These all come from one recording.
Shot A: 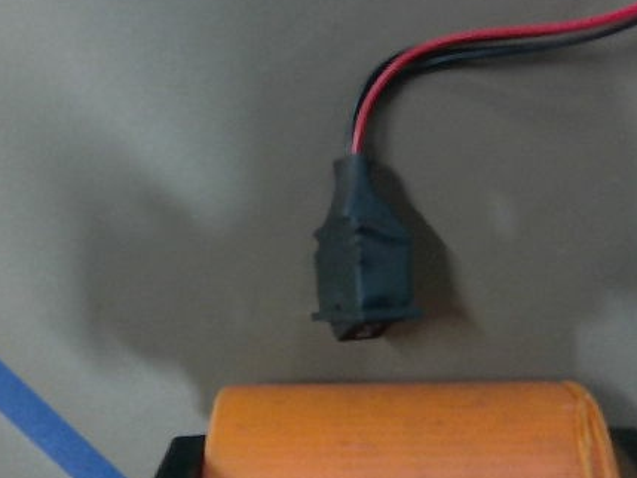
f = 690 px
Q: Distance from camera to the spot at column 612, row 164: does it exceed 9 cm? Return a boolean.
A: true
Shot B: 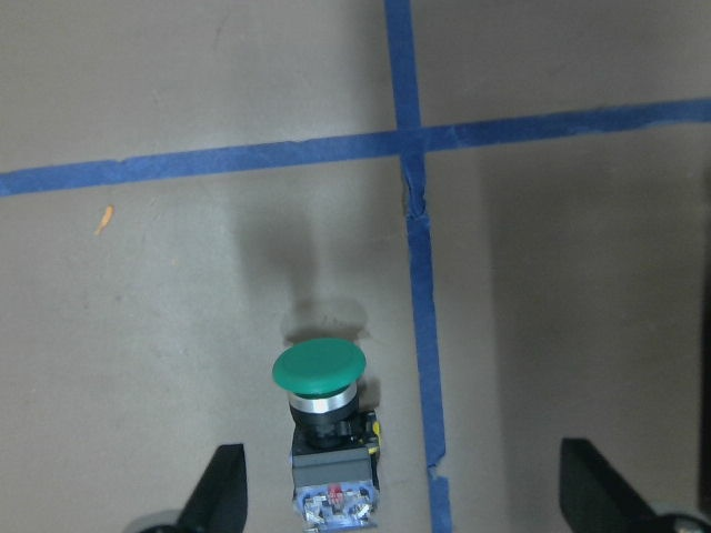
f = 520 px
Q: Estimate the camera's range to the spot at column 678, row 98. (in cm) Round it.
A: 21 cm
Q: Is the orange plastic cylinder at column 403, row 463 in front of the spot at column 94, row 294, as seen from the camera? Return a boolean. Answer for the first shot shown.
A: true
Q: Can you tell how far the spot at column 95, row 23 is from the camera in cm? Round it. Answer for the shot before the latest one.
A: 15 cm
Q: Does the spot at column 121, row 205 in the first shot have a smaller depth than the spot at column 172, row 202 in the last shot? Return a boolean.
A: true
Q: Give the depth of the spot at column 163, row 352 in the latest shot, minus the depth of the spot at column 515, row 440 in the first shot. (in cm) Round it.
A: 10 cm
